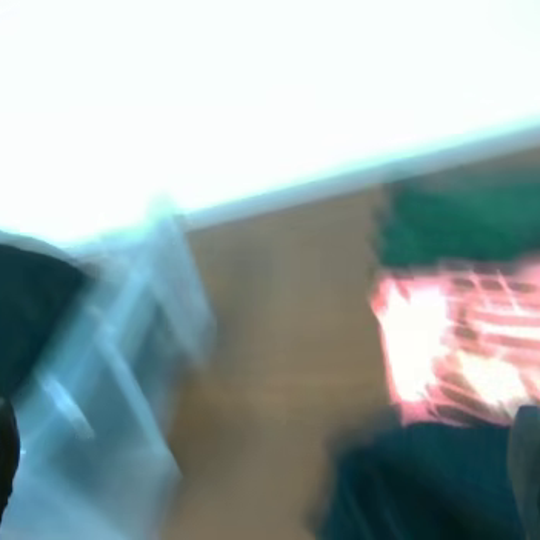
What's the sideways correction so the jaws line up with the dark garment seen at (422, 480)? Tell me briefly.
7.9 centimeters right.
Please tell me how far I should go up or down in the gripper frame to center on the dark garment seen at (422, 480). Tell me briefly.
About 13.0 centimeters down.
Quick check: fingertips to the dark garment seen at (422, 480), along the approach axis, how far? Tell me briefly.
10.7 centimeters along the approach axis.
